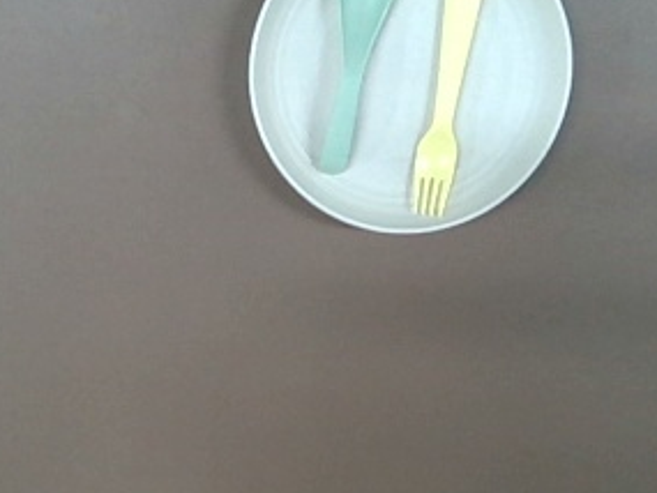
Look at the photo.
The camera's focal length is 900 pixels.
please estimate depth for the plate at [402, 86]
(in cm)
about 57.9 centimetres
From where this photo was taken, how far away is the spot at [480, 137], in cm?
about 58.9 centimetres
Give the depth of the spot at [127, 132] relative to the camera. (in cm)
about 56.9 centimetres
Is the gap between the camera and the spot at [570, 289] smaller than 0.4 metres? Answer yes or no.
no
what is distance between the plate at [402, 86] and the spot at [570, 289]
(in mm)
about 181 millimetres
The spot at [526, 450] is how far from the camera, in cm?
about 64.3 centimetres
